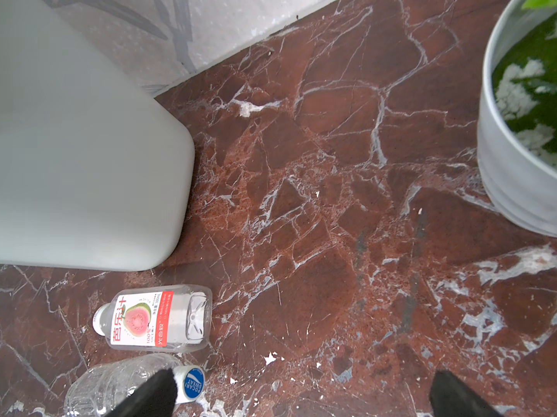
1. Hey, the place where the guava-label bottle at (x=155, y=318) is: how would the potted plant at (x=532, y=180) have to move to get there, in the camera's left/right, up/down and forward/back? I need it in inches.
left 10 inches / down 4 inches / forward 6 inches
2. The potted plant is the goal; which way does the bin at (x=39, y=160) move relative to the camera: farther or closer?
closer
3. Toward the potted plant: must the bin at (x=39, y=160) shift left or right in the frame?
right
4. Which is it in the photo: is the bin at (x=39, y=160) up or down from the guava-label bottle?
up
